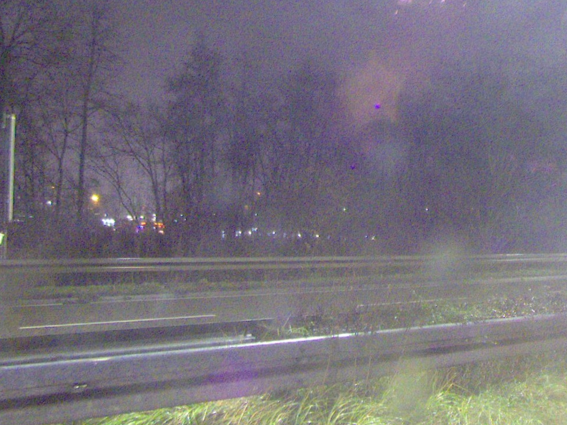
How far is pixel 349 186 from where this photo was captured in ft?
77.7

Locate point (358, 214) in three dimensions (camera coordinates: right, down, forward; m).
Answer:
(3.54, 0.11, 26.78)

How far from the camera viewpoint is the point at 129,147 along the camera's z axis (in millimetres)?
62959

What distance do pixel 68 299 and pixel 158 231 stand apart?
214 inches

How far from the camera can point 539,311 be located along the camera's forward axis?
14.6ft

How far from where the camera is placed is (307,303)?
408 centimetres

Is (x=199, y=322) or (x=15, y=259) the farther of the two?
(x=15, y=259)

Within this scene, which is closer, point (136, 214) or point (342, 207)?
point (136, 214)

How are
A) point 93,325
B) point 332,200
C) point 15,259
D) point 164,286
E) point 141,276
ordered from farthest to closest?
point 332,200 → point 141,276 → point 164,286 → point 15,259 → point 93,325

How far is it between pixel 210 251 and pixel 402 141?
36393 millimetres

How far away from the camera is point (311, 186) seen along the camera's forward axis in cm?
2113

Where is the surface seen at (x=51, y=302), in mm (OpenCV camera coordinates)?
(-4739, 1779, 12180)

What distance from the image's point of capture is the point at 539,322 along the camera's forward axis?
4.47 metres

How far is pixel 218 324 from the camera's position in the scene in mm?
8481

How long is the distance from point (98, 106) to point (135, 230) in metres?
29.3

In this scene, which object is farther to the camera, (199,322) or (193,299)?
(193,299)

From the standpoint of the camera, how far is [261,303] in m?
4.08

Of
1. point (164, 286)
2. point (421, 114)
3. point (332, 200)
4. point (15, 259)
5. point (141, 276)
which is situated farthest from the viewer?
point (421, 114)

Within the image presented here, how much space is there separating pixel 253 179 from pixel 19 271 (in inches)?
1025

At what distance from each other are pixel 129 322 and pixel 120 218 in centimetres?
892

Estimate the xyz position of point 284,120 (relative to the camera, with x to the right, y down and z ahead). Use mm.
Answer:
(91, -5913, 38855)

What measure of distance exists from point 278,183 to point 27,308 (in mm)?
14594

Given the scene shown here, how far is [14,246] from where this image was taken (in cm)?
1391
